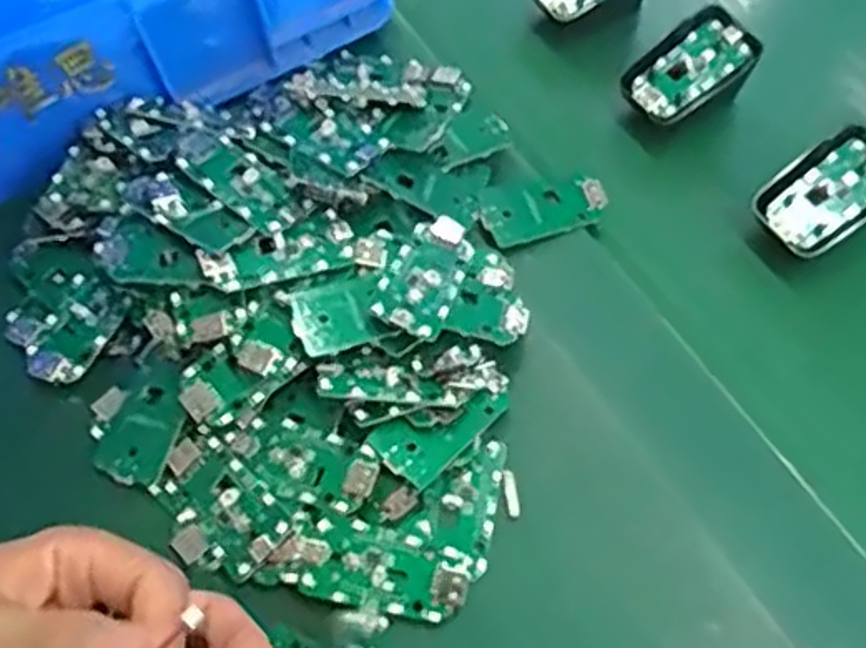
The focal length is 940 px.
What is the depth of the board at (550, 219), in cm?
45.6
